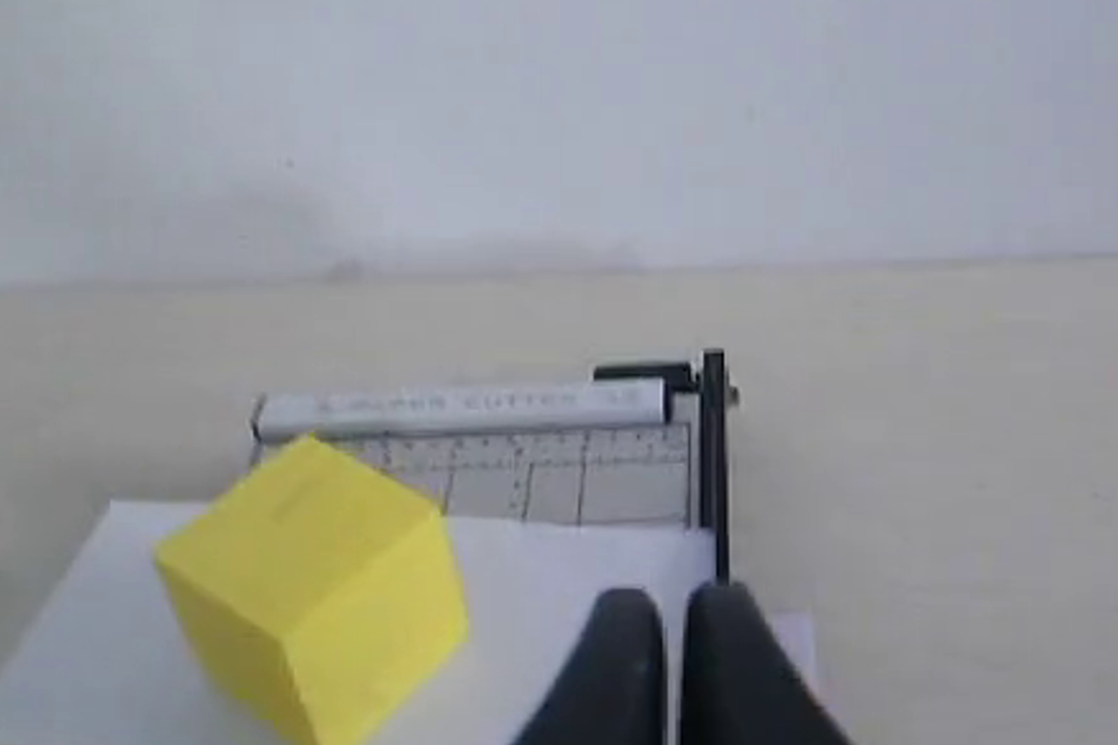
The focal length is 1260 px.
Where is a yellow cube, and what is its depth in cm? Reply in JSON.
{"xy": [315, 584], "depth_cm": 36.1}
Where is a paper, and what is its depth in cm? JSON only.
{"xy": [106, 679], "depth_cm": 42.0}
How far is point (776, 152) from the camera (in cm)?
59.9
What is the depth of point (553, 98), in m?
0.586
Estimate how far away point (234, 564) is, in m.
0.369
